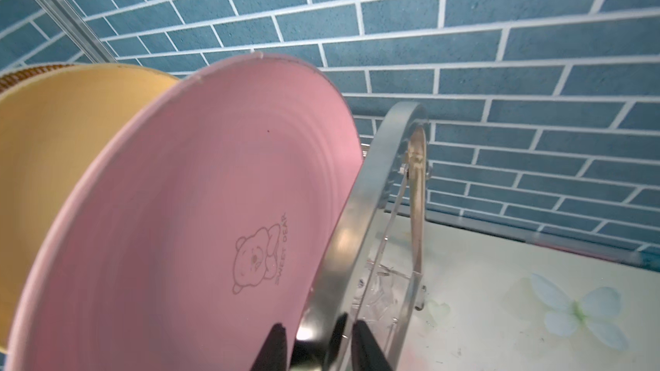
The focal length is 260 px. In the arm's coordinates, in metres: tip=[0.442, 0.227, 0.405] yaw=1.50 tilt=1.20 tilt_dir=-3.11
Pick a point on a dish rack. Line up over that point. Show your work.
Dish rack: at (344, 297)
Going straight down, the gripper lands at: (313, 335)
Gap right in the picture: about 0.015 m
Gap up in the picture: about 0.004 m
Picture right, in the arm's axes = (cos(yaw), sin(yaw)) = (cos(1.50), sin(1.50)) = (0.071, 0.997)
Picture up, in the arm's axes = (-sin(yaw), cos(yaw)) = (-0.997, 0.071)
Move = gap right * picture right + gap up * picture up = 0.015 * (0.071, 0.997) + 0.004 * (-0.997, 0.071) = (-0.003, 0.015) m
Goal = tip + move = (0.442, 0.227) + (-0.003, 0.015) = (0.439, 0.242) m
Length of the move = sqrt((-0.003)^2 + 0.015^2) = 0.015 m
Lined up to begin with (within 0.02 m)? 0.015 < 0.02, so yes
